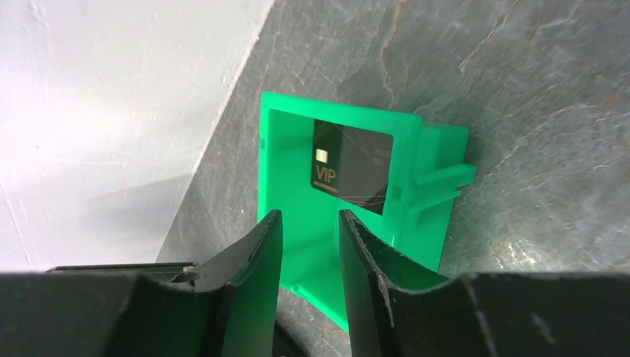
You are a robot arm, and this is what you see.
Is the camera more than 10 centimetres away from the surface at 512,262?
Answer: Yes
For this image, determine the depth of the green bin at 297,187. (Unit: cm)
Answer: 24.6 centimetres
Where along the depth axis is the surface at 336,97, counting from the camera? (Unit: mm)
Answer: 272 millimetres
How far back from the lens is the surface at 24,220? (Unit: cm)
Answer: 45.8 centimetres
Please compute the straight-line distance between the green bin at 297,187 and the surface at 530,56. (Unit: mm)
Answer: 164 millimetres
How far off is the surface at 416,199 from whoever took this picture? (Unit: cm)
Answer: 14.8 centimetres
